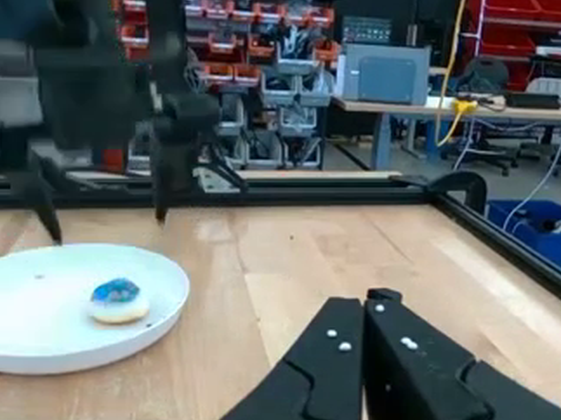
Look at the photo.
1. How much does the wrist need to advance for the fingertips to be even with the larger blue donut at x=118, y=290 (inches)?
12.2 in.
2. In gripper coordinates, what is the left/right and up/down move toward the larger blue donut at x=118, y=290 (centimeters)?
Left 16.2 cm and down 16.4 cm.
